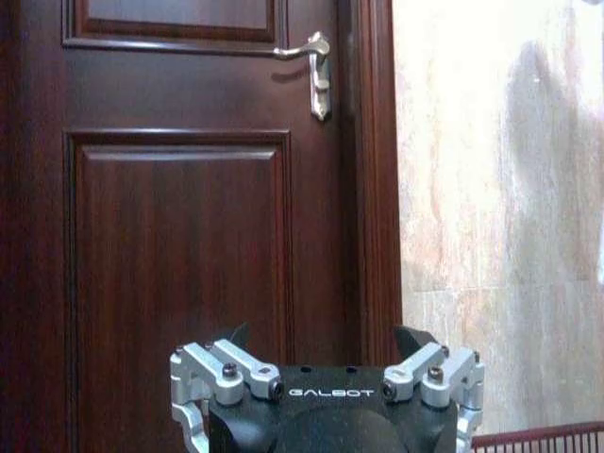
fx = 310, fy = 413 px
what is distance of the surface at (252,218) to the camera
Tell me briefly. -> Depth: 659 mm.
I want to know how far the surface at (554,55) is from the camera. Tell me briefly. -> 634 mm or so.
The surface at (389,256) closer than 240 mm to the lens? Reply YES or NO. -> NO.
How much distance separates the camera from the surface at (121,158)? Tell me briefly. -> The camera is 624 mm from the surface at (121,158).
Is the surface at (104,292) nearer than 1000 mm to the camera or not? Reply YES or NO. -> YES.
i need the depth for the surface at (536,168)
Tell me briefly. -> I'd say 624 mm.
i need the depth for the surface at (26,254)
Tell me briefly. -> Its depth is about 587 mm.
